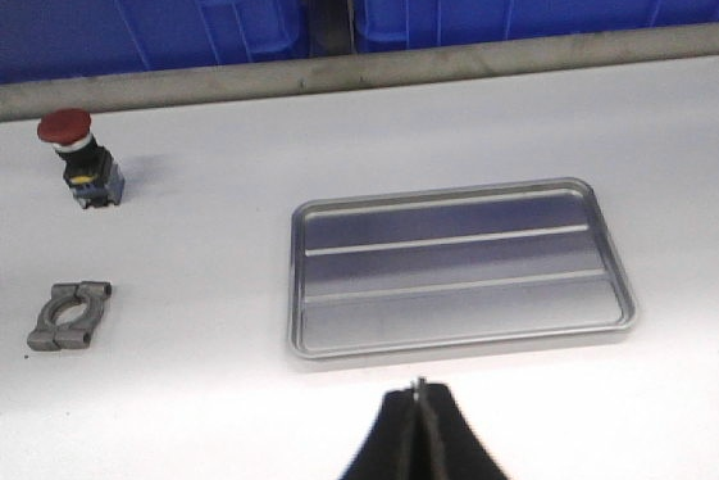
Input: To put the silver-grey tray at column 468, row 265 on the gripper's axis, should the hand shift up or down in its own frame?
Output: down
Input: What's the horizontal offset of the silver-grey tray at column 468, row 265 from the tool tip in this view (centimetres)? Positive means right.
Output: +4.0
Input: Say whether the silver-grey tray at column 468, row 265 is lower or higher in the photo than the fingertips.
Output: higher
